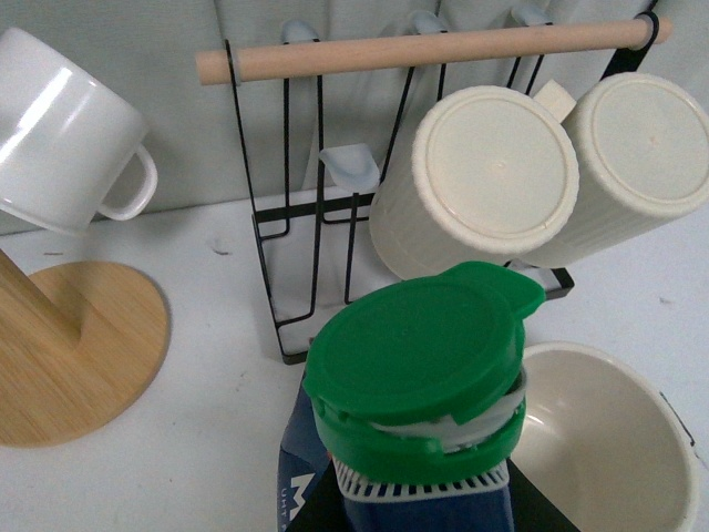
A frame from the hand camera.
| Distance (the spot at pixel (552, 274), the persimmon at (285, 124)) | not in frame |
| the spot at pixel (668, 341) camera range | 32.5cm |
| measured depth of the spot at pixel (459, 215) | 17.6cm |
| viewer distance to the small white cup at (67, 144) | 18.8cm |
